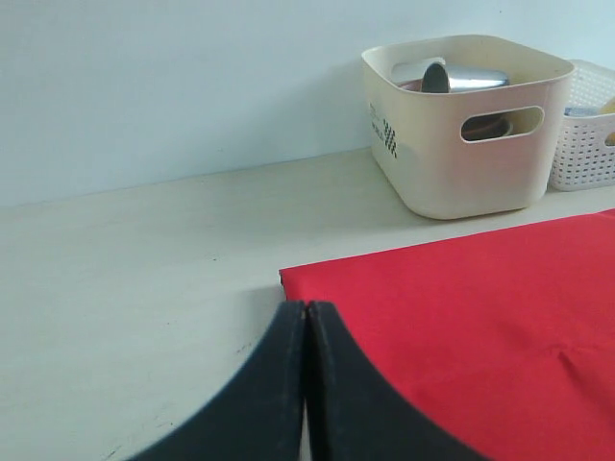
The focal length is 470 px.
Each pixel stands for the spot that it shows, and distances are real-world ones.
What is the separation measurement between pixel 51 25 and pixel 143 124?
150 mm

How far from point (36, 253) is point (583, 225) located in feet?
1.913

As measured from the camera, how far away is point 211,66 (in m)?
0.612

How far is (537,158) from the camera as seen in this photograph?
0.475 metres

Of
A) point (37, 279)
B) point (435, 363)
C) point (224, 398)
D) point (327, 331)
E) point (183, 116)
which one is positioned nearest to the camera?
point (224, 398)

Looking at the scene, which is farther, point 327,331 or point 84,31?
point 84,31

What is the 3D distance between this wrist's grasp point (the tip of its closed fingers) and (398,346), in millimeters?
252

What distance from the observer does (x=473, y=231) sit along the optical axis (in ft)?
1.598

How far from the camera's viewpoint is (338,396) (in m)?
0.075

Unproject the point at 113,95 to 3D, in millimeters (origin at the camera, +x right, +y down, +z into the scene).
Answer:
(-245, -145, 609)

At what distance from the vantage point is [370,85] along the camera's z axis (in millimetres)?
592

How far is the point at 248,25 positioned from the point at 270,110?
114 millimetres

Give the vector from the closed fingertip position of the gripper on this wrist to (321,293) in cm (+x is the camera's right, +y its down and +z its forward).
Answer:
(1.2, 4.2, 29.3)

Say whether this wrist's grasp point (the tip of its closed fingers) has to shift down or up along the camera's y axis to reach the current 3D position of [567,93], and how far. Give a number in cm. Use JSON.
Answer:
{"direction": "up", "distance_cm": 13.9}

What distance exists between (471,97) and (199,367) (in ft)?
1.061

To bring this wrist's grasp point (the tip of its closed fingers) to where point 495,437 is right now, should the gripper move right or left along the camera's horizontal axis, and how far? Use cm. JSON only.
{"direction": "right", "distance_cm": 11.1}

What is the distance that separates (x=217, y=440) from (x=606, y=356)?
13.77 inches

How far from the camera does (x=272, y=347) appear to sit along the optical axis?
91 mm

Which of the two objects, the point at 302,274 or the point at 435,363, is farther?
the point at 302,274

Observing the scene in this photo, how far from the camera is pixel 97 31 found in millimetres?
569

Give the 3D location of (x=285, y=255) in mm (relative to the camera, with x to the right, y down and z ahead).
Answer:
(-20, 48, 486)

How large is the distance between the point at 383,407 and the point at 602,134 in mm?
534

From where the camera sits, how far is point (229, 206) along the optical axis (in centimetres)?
59.5

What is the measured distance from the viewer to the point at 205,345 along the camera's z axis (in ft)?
1.265

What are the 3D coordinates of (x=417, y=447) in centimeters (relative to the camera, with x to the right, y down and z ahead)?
(1.4, 3.0, 6.1)

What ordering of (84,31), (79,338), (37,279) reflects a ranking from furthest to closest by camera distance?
(84,31)
(37,279)
(79,338)

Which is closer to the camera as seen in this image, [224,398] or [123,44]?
[224,398]
